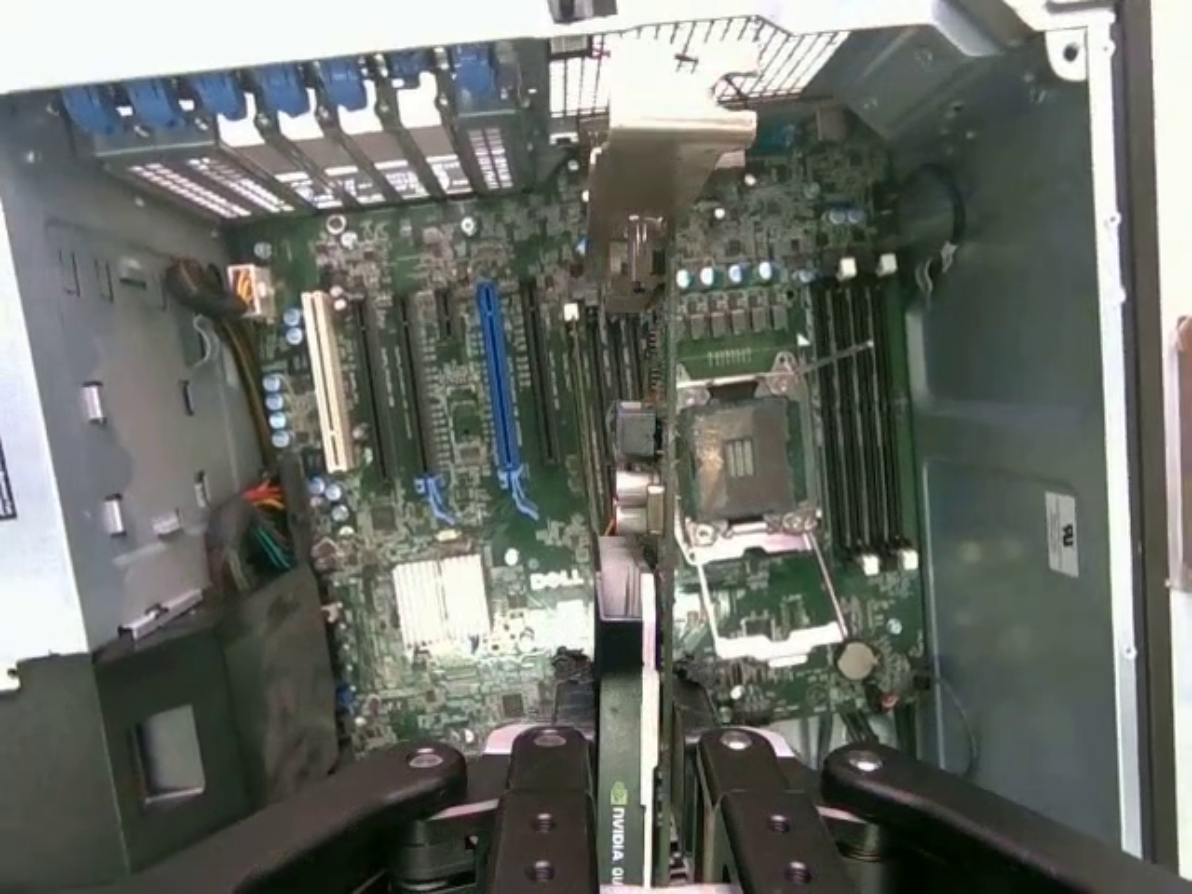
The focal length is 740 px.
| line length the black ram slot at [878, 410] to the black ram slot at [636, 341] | 129 mm |
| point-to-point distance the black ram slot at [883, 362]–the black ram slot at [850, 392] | 23 mm |
